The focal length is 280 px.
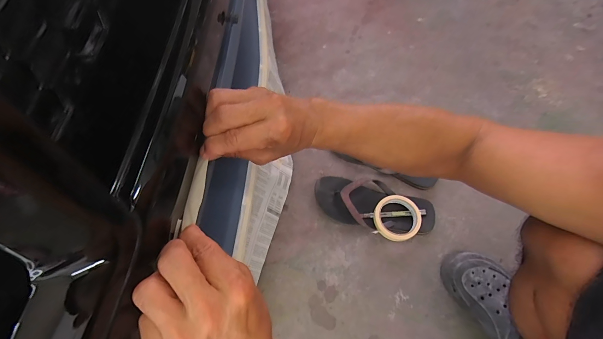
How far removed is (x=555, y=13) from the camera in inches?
35.54

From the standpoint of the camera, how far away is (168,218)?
0.249 m

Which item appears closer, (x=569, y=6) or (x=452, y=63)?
(x=452, y=63)

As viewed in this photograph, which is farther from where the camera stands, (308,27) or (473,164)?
(308,27)

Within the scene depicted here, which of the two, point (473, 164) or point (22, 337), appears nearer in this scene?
point (22, 337)

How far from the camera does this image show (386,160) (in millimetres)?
356

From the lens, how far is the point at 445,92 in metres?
0.806

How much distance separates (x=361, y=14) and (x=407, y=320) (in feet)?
2.798

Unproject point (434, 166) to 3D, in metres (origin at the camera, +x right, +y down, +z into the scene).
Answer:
(0.167, -0.003, 0.355)

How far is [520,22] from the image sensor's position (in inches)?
35.10

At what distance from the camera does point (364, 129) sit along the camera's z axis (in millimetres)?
335

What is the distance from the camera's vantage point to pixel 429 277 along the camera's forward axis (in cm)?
61.0

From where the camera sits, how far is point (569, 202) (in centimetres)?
25.1

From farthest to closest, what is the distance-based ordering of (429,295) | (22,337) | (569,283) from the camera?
1. (429,295)
2. (569,283)
3. (22,337)

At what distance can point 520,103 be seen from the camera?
0.777m

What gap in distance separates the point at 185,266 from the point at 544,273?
350mm

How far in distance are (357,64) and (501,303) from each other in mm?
678

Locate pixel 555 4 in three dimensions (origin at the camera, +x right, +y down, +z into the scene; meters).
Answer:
(0.828, -0.538, 0.924)

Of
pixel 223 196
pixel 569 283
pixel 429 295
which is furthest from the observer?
pixel 429 295

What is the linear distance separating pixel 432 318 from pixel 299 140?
0.508 meters

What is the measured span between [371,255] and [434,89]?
511 millimetres

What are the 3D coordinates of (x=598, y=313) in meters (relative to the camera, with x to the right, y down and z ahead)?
(0.246, 0.119, 0.235)

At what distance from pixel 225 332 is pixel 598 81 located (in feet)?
3.741
